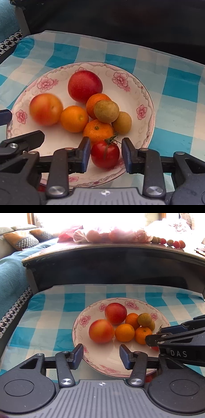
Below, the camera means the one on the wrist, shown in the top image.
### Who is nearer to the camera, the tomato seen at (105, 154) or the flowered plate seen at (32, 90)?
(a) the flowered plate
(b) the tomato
(b)

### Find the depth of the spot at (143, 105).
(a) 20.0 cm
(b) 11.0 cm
(a)

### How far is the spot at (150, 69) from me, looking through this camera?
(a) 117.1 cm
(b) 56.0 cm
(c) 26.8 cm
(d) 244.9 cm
(c)

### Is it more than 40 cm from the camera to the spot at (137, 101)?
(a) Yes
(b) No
(b)

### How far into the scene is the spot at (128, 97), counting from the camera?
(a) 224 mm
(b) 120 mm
(a)

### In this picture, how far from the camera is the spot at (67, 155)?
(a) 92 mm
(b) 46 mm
(a)

